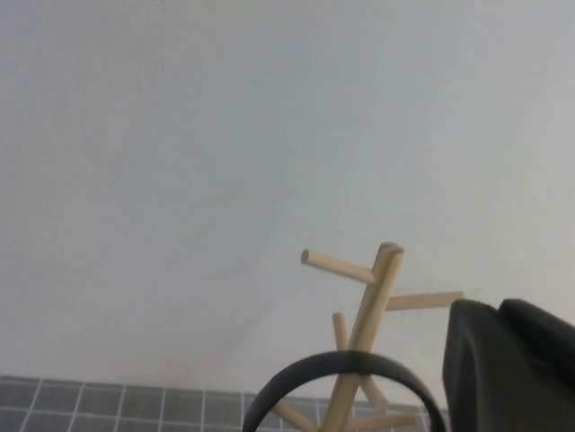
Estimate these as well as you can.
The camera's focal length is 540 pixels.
<question>Depth check: which is nearer the camera, the stand at 376,281 or the spot at pixel 332,284?</question>
<answer>the stand at 376,281</answer>
<question>the camera and the spot at pixel 66,371 more than 80 centimetres apart?</question>
<answer>no</answer>
<question>Nearer to camera: the spot at pixel 323,361, or the spot at pixel 129,173?</question>
<answer>the spot at pixel 323,361</answer>
<question>What's the distance to the spot at pixel 132,272 from the camera position? Round it.</question>
<answer>~61 centimetres</answer>
<question>If I'm looking through this camera, how far away is the spot at pixel 492,260? Round it.</question>
<answer>~63 centimetres</answer>
<question>Find the depth of the spot at pixel 179,292. Round it.</question>
<answer>~63 centimetres</answer>
<question>Could you tell me how far apart the stand at 376,281 and the spot at pixel 129,173 really are? Round it.</question>
<answer>~28 centimetres</answer>
